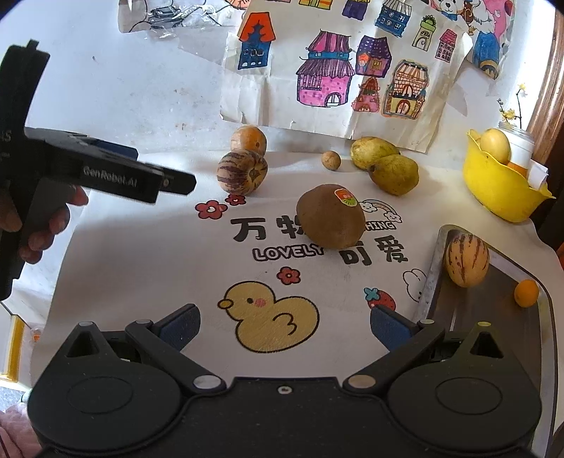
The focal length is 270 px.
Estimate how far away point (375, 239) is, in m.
0.263
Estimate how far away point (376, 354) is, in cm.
17.1
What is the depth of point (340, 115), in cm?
33.9
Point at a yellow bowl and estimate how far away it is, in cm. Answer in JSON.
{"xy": [500, 188], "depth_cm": 31.5}
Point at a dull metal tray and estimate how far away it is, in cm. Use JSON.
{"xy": [455, 307], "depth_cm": 20.9}
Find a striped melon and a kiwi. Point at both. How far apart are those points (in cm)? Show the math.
Striped melon: pixel (467, 256), depth ≈ 20.6 cm
Kiwi: pixel (330, 214), depth ≈ 21.5 cm
Offset across the image ≈ 13.9 cm
Depth offset = 21.5 - 20.6 = 0.9 cm
Distance = √(offset across the image² + depth offset²) = √(13.9² + 0.9²) = 13.9 cm
